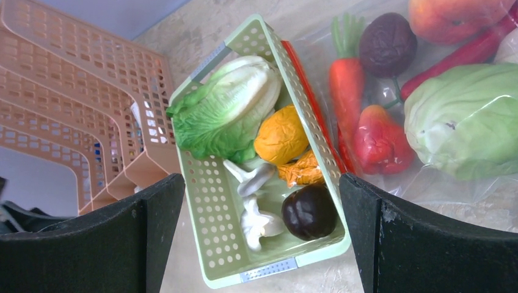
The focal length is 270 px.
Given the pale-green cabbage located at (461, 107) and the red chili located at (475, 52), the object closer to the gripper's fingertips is the pale-green cabbage.
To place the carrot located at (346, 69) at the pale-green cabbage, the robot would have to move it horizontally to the right in the image.
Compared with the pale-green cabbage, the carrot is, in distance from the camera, farther.
